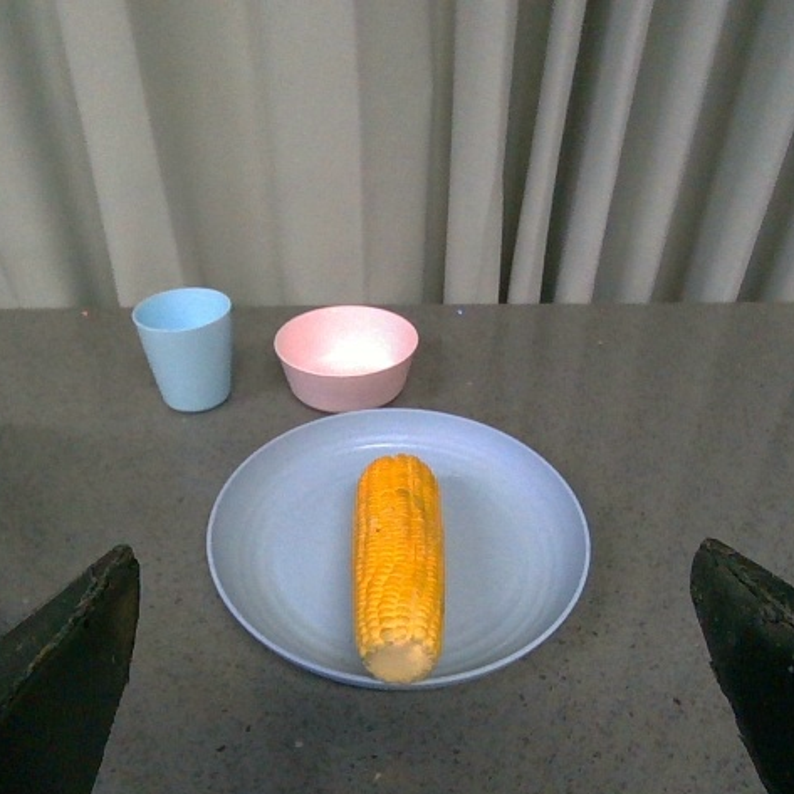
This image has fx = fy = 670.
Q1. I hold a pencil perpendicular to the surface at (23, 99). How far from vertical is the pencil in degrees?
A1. 87

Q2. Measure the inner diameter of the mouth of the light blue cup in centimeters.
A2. 7.2

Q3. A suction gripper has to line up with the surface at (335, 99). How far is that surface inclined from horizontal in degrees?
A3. 86

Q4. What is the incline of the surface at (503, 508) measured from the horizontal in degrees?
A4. 19

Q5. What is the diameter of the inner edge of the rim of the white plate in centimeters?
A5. 21.4

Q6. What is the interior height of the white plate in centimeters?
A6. 2.5

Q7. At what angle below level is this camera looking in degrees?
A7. 32

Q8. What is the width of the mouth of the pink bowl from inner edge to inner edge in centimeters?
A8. 10.9

